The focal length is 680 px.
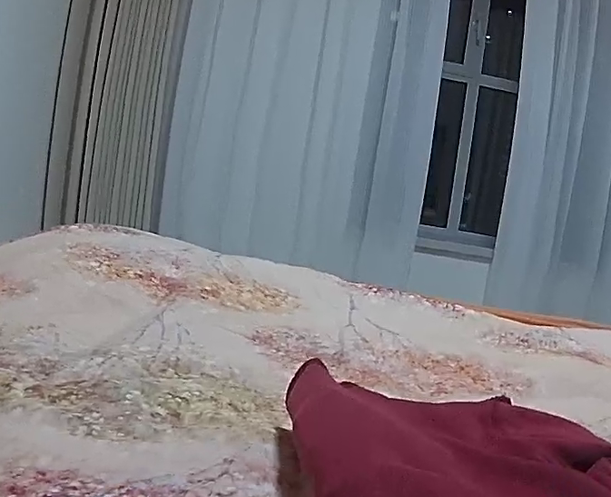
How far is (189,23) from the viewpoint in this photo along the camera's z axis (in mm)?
2832

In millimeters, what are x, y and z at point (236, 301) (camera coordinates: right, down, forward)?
(-81, 61, 787)

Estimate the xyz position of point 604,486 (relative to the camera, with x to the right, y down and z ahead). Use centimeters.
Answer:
(15.6, 12.0, 31.2)

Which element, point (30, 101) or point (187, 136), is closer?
point (30, 101)

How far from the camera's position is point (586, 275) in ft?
9.453

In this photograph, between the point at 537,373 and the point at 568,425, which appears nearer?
the point at 568,425

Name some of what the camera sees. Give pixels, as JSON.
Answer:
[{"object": "dark window", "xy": [474, 88]}]

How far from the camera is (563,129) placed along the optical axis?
2.832 meters

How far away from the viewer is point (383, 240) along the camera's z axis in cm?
289.6

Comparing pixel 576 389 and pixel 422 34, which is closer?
pixel 576 389

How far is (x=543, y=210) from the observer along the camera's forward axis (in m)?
2.861

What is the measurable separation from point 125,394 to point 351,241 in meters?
2.452

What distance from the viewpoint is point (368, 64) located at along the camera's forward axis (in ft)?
9.305

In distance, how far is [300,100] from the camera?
2.855 m

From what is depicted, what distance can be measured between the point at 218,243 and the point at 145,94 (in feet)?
2.393

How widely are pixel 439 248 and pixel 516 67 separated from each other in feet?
3.883

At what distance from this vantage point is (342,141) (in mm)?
2864

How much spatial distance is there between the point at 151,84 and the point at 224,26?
40.0cm
